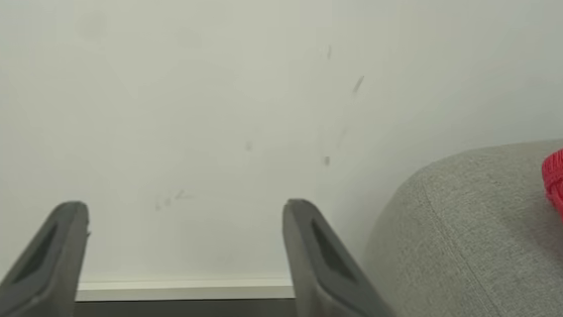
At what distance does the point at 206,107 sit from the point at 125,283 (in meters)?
0.28

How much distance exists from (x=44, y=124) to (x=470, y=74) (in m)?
0.47

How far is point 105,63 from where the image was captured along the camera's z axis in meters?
0.51

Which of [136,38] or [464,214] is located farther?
[136,38]

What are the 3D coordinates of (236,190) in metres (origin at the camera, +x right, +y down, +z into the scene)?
(-0.056, 0.039, 0.594)

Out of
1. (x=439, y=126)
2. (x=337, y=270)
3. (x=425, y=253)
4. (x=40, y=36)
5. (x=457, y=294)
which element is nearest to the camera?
(x=337, y=270)

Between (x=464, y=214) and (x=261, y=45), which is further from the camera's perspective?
(x=261, y=45)

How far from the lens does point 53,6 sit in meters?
0.48

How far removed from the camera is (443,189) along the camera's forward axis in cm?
40.4

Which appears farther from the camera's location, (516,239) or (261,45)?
(261,45)

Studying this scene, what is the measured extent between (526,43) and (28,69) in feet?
1.71

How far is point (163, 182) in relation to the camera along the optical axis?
1.910 feet

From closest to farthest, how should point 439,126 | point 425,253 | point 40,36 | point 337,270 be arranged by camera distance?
point 337,270
point 425,253
point 40,36
point 439,126

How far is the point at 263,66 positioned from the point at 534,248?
314 millimetres

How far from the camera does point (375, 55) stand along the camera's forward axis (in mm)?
533

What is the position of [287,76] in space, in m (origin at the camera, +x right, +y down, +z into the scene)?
(0.004, -0.087, 0.537)

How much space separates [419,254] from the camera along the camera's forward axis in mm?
375

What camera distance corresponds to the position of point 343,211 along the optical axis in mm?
614

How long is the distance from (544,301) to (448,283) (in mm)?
62

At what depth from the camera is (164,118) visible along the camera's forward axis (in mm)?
547

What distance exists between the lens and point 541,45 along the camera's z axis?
0.54 metres

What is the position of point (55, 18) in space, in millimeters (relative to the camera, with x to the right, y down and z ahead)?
(-234, -147, 490)

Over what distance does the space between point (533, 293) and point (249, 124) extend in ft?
1.12
